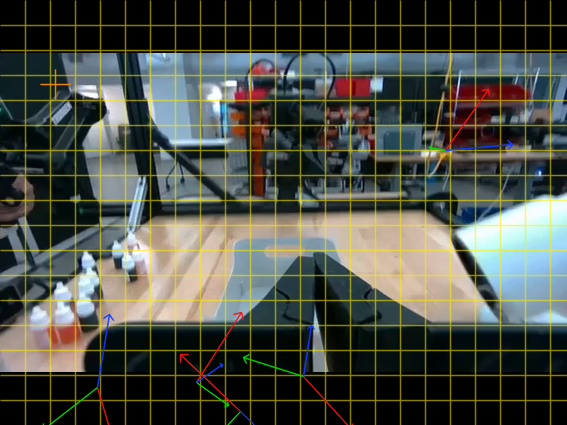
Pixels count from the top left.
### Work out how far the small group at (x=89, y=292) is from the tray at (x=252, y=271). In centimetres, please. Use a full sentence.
The small group at (x=89, y=292) and the tray at (x=252, y=271) are 22.1 centimetres apart.

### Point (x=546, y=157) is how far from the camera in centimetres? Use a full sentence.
From the viewpoint of this photo, point (x=546, y=157) is 222.8 centimetres away.

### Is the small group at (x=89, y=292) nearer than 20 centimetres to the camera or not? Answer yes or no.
no

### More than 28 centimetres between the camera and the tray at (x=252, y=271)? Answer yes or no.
yes

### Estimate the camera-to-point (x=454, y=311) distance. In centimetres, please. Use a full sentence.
The estimated depth of point (x=454, y=311) from the camera is 37.2 centimetres.

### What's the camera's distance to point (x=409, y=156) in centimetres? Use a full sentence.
The z-distance from the camera to point (x=409, y=156) is 221.6 centimetres.

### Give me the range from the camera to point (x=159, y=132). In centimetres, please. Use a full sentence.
The estimated depth of point (x=159, y=132) from the camera is 71.6 centimetres.

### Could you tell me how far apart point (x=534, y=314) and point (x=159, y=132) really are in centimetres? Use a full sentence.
The distance of point (x=534, y=314) from point (x=159, y=132) is about 76.7 centimetres.

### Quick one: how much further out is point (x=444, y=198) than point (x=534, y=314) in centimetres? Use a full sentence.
The range offset of point (x=444, y=198) beyond point (x=534, y=314) is 48.1 centimetres.

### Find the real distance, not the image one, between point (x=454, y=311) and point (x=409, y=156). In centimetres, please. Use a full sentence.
The direct distance between point (x=454, y=311) and point (x=409, y=156) works out to 207.0 centimetres.

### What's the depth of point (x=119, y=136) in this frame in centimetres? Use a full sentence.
Measured from the camera, point (x=119, y=136) is 417.4 centimetres away.

